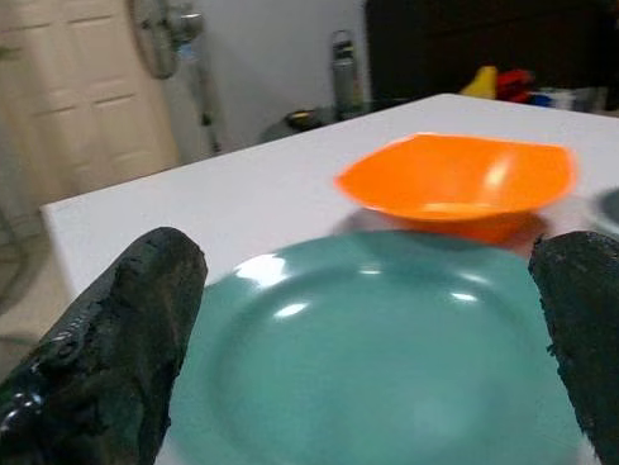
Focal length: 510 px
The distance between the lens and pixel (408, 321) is 32.4 cm.
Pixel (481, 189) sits 45.0 cm from the camera.
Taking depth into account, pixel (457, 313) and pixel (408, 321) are 3.1 cm apart.
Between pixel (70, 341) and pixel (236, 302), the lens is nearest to pixel (70, 341).
